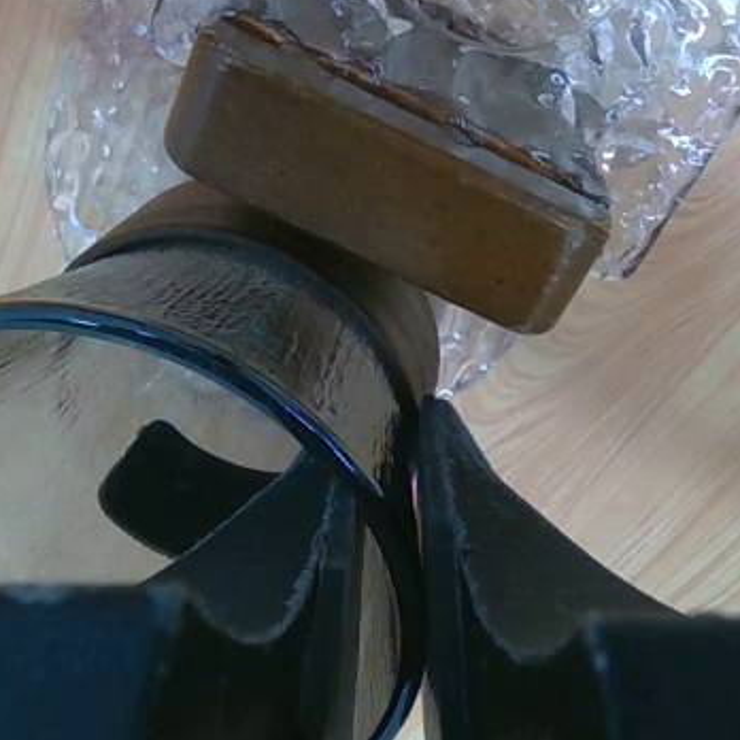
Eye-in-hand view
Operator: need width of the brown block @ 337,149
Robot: 2.2 cm
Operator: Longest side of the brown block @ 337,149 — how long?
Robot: 5.8 cm
